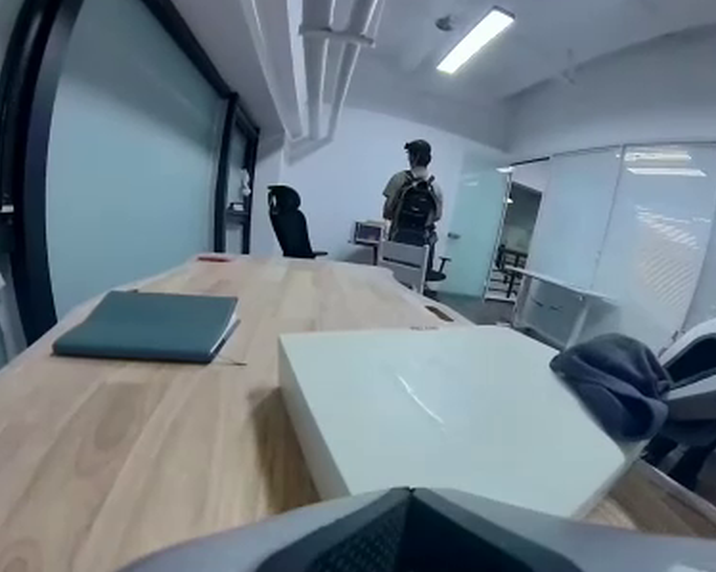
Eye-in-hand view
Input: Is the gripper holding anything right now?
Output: No, nothing visible in it
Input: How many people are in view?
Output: One person
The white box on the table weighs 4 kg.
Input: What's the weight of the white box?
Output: 4 kg
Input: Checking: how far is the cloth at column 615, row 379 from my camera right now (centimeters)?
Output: 17.0
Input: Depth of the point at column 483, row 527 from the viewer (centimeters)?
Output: 5.8
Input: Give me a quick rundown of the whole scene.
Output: An office room with a long light wood table in front, holding a dark teal notebook and a big white box, with a dark bunched cloth by the box's right side. Further back there's a black office chair and someone wearing a backpack, facing away. Frosted glass panels line the left, and there are glass walls with an open doorway on the right.
